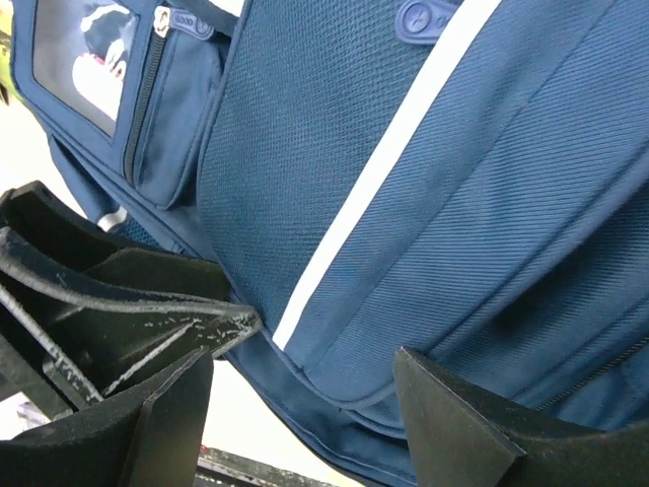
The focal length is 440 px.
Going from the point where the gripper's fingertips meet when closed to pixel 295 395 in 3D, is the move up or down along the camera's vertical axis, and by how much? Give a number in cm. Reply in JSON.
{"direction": "down", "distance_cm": 4.7}

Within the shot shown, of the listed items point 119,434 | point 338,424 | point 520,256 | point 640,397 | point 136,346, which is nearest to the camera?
point 119,434

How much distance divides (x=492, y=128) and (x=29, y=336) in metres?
0.186

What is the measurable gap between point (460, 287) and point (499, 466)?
0.262 ft

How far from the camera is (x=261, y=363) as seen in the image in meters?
0.252

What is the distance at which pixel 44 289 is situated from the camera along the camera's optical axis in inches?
6.27

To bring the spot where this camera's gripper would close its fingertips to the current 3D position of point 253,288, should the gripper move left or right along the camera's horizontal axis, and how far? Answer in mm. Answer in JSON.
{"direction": "left", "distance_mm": 29}

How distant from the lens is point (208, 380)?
0.137 metres

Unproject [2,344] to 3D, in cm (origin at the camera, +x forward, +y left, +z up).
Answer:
(16.5, 12.5, -3.9)

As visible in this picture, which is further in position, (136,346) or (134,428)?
(136,346)

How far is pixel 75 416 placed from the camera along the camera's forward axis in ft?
0.264

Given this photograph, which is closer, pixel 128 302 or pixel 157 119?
pixel 128 302

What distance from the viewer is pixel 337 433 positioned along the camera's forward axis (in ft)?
0.759

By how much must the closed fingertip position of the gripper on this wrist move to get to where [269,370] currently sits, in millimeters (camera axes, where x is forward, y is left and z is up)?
(105, 25, -35)

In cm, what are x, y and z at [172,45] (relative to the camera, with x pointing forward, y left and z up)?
(22.8, 8.0, 10.4)

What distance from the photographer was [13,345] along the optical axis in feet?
0.553

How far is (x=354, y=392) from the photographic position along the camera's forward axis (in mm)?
190

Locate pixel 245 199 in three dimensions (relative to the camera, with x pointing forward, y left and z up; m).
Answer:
(0.199, 0.036, 0.020)

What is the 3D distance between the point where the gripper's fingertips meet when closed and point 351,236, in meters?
0.048

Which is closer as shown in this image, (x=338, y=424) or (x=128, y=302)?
(x=128, y=302)

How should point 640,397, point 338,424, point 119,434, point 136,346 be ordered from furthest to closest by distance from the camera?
point 338,424 > point 136,346 > point 640,397 > point 119,434

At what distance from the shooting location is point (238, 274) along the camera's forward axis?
0.731 feet

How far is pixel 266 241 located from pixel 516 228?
0.107 m

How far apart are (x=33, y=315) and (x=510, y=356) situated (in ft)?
0.596

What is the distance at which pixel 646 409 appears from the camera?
0.160 meters

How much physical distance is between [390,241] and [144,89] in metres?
0.175

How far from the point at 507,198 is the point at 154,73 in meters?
0.198
